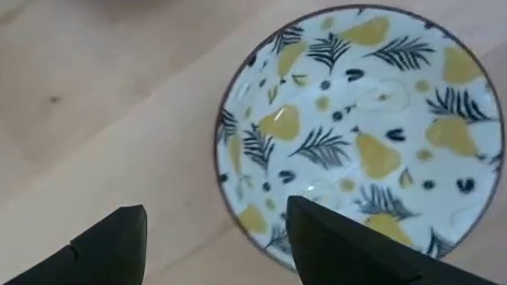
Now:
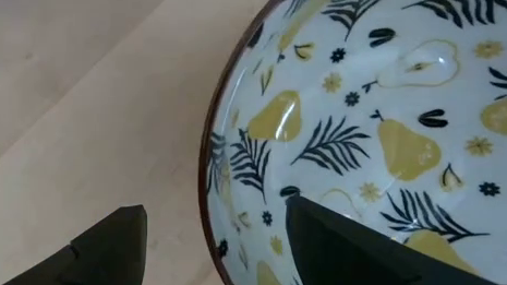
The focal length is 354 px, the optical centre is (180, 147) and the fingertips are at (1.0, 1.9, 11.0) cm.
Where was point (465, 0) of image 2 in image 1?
[399, 53]
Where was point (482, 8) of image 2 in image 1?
[410, 59]
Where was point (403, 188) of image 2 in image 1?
[373, 184]
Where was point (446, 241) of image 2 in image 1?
[395, 221]
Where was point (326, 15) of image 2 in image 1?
[311, 57]
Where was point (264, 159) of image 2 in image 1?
[269, 149]
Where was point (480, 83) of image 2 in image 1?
[422, 110]
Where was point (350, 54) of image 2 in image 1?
[334, 85]
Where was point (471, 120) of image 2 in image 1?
[419, 136]
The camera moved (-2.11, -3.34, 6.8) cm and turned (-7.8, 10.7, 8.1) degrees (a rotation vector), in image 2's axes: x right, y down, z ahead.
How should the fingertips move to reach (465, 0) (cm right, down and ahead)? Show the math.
Match in image 1: (399, 53)
Lens distortion: small
Corrected for the turn = (399, 53) rotated by (7.8, -10.7, -8.1) degrees = (307, -15)
Parallax in x = 307 - 465 = -158 px
Pixels from centre = 307 - 180 = 127 px
Depth = (focal length * move right - pixels from centre * move ahead) / parallax = (354 * (-2.11) - 127 * 6.8) / (-158) = (-746.94 - 863.6) / (-158) = -1610.54 / (-158) = 10.2 cm
Right of the camera = (x - centre x) * depth / focal length = (465 - 180) * 10.2 / 354 = 8.2 cm
Down from the camera = (y - centre y) * depth / focal length = (0 - 147) * 10.2 / 354 = -4.2 cm
Offset = (right, down, depth) - fingertips = (8.2, -4.2, 10.2) - (1.0, 1.9, 11.0) = (7.2, -6.1, -0.8) cm
Would closing now pinch that exact spot? no
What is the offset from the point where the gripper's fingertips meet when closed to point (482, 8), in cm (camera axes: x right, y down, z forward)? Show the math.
Match in image 1: (410, 59)
Lens distortion: small
Corrected for the turn = (410, 59) rotated by (7.8, -10.7, -8.1) degrees = (317, -9)
Parallax in x = 317 - 482 = -165 px
Pixels from centre = 317 - 180 = 137 px
Depth = (focal length * move right - pixels from centre * move ahead) / parallax = (354 * (-2.11) - 137 * 6.8) / (-165) = (-746.94 - 931.6) / (-165) = -1678.54 / (-165) = 10.2 cm
Right of the camera = (x - centre x) * depth / focal length = (482 - 180) * 10.2 / 354 = 8.7 cm
Down from the camera = (y - centre y) * depth / focal length = (8 - 147) * 10.2 / 354 = -4.0 cm
Offset = (right, down, depth) - fingertips = (8.7, -4.0, 10.2) - (1.0, 1.9, 11.0) = (7.7, -5.9, -0.8) cm
Would closing now pinch that exact spot? no
